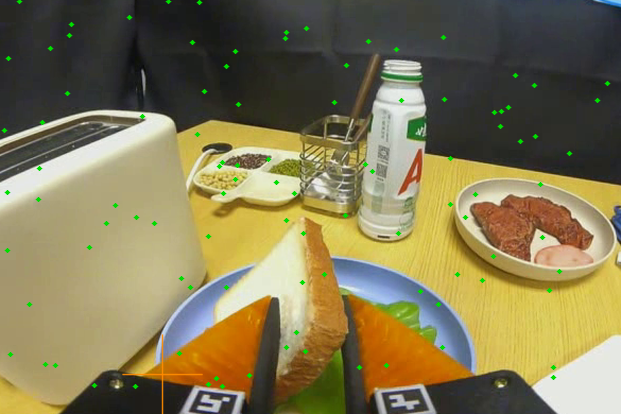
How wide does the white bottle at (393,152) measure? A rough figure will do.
Maybe 54 millimeters.

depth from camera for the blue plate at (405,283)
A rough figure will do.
The blue plate at (405,283) sits about 251 millimeters away.

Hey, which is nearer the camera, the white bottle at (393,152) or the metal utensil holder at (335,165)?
The white bottle is in front.

